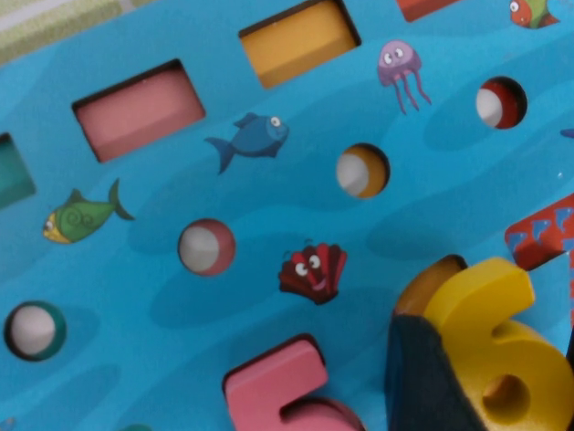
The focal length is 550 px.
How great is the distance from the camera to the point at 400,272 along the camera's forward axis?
0.132 meters

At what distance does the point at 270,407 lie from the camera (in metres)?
0.120

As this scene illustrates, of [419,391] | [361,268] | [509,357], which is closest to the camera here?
[419,391]

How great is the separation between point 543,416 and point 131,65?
11.6 cm

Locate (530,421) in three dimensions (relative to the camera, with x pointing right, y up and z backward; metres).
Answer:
(0.049, -0.042, -0.113)

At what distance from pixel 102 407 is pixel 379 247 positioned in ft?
0.234

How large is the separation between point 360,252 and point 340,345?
0.022 metres

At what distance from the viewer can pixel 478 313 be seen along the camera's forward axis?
0.109 metres

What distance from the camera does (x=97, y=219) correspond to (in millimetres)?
123

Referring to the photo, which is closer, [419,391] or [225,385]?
[419,391]

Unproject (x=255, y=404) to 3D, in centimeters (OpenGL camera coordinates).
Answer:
(-0.7, -4.1, -11.9)

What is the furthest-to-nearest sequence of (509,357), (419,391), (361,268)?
(361,268)
(509,357)
(419,391)

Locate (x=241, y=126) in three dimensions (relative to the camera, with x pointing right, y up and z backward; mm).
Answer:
(-11, 21, -129)

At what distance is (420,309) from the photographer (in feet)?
0.434

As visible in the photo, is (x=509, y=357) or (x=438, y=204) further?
(x=438, y=204)

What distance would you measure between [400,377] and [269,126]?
0.221 ft

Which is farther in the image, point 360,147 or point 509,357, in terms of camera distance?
point 360,147

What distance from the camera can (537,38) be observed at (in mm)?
141

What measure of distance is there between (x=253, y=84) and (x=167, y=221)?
38 millimetres

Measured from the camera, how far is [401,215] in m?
0.133

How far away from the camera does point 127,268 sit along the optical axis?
0.123 m

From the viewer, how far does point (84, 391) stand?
12.1cm

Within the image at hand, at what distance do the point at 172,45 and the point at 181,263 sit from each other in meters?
0.050
